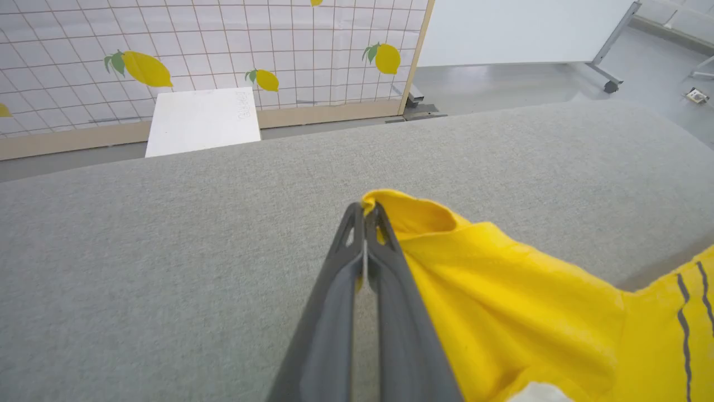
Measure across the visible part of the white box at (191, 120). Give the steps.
Physical span ≈ 22.5 cm
Edge pixels: (151, 126), (256, 111)
Span in pixels = √((256 − 151)² + (126 − 111)²) = 106 px
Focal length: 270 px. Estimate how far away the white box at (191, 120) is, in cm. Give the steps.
Depth = focal length × physical span ÷ span in pixels = 270 × 22.5 ÷ 106 = 57.3 cm
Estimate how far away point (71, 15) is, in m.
0.468
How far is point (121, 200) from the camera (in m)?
0.214
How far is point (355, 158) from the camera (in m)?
0.275
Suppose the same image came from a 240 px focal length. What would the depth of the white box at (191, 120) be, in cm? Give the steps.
Depth = focal length × physical span ÷ span in pixels = 240 × 22.5 ÷ 106 = 50.9 cm
